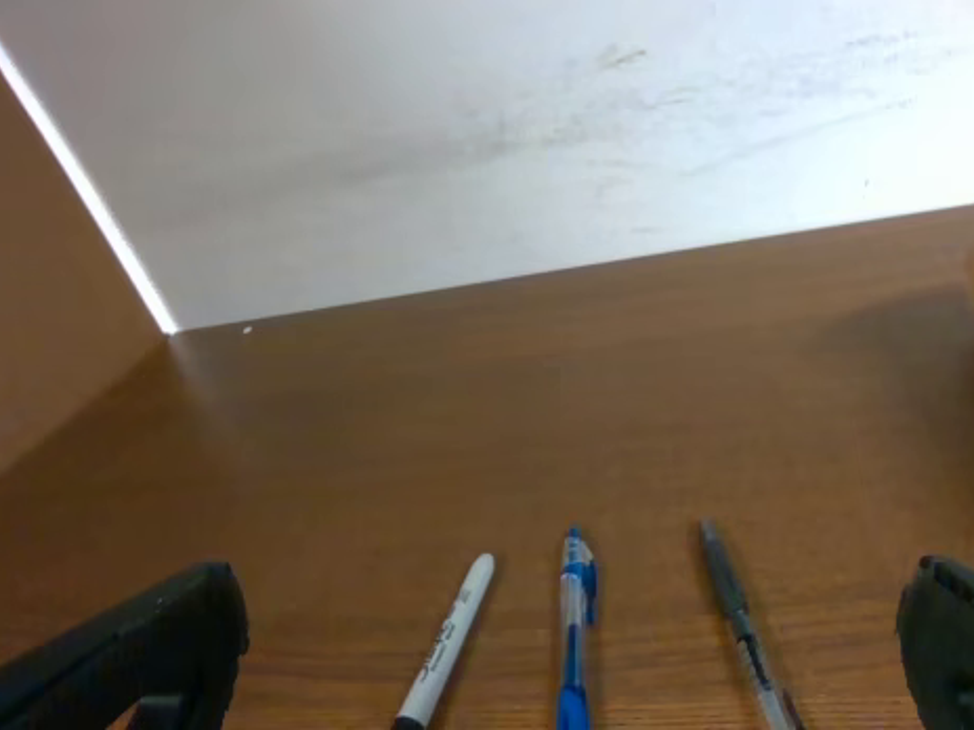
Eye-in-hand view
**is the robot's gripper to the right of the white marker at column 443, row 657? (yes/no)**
yes

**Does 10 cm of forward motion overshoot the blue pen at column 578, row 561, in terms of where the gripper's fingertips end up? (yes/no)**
no

